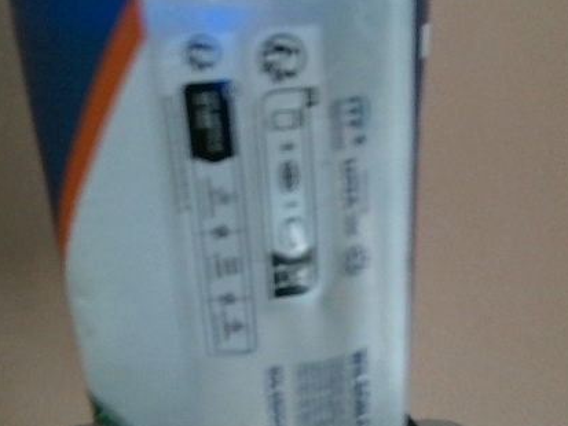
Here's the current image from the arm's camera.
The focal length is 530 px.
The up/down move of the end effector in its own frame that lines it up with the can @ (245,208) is 6.8 cm up.
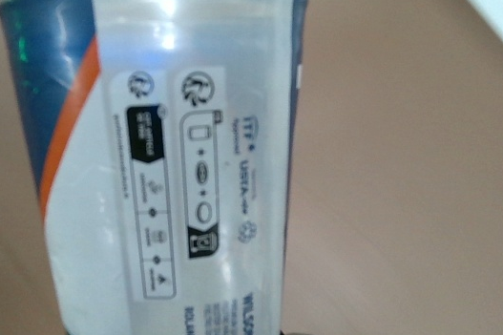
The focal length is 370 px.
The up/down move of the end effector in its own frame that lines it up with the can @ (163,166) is 7.2 cm up.
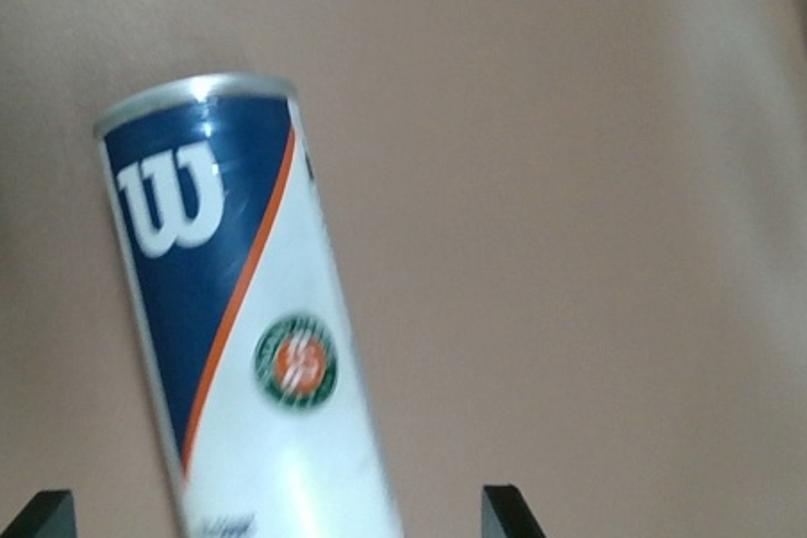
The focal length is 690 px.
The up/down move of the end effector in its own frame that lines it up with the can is 1.7 cm up.
